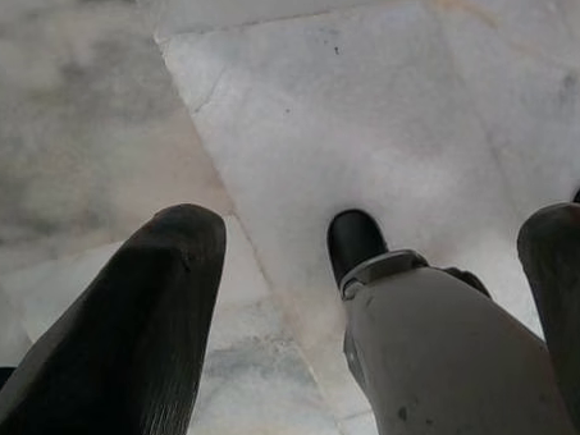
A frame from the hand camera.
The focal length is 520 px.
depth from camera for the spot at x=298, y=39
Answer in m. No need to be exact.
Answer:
0.62 m.
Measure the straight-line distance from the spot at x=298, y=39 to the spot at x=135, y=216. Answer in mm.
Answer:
294 mm.
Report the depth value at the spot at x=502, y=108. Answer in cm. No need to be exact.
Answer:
60 cm.
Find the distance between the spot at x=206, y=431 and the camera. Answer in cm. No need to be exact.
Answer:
68 cm.
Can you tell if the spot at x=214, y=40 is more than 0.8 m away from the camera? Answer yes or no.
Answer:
No.
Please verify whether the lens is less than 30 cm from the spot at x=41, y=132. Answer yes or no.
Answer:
No.
